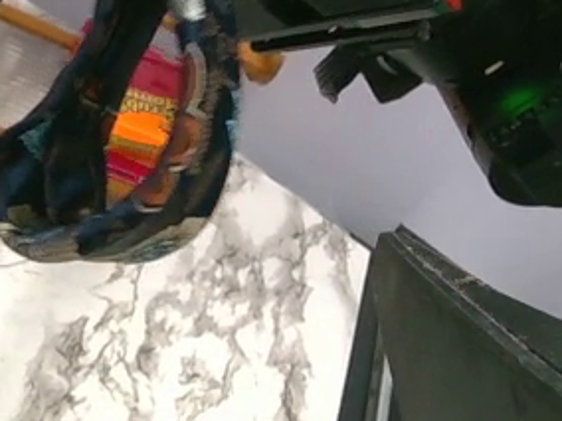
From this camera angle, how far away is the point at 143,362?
54.1 cm

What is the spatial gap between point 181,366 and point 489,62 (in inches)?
13.69

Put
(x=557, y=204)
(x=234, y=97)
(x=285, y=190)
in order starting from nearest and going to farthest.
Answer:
(x=234, y=97) → (x=557, y=204) → (x=285, y=190)

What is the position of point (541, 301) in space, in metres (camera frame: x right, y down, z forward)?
(0.278, 0.097, 0.885)

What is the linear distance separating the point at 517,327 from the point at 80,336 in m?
0.46

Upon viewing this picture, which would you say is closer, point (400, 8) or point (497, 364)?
point (497, 364)

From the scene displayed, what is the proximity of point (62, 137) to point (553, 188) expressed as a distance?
22.4cm

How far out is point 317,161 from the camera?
2.754 feet

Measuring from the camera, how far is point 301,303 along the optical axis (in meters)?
0.69

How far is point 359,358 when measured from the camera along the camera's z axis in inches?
27.17

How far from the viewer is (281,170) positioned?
0.85 meters

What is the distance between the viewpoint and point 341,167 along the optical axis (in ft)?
2.75

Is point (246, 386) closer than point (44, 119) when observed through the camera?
No

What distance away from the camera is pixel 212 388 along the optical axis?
0.56 meters

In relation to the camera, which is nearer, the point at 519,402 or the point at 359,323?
the point at 519,402

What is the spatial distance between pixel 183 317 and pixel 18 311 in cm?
13.5

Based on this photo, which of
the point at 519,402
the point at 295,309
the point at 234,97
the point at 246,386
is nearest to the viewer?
the point at 519,402

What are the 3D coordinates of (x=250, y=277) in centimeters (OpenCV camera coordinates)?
(-2.8, 5.7, 67.3)

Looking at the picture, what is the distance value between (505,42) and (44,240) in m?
0.21

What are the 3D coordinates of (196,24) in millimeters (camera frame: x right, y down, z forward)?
(-14, -30, 124)

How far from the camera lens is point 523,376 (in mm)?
89

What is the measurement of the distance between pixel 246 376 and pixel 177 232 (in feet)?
1.56

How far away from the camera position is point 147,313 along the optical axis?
1.877 ft
